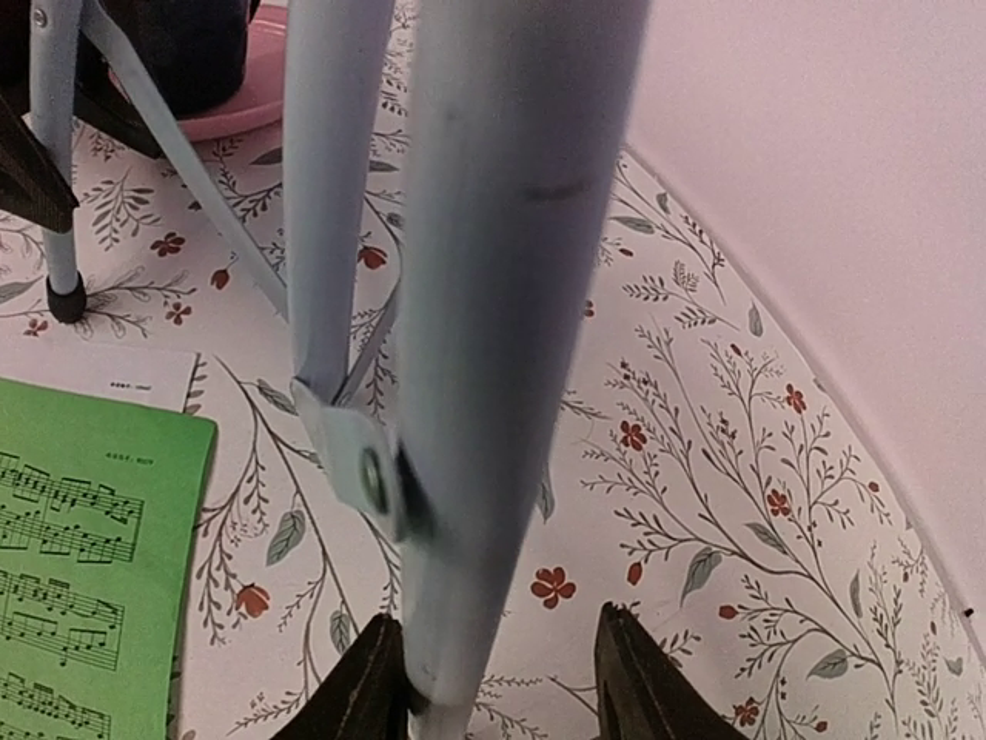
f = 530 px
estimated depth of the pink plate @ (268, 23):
33.5 cm.
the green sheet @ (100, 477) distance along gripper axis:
6.3 cm.
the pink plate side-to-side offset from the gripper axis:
18.3 cm left.
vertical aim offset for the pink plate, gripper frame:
19.6 cm up.
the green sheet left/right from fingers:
15.0 cm left.
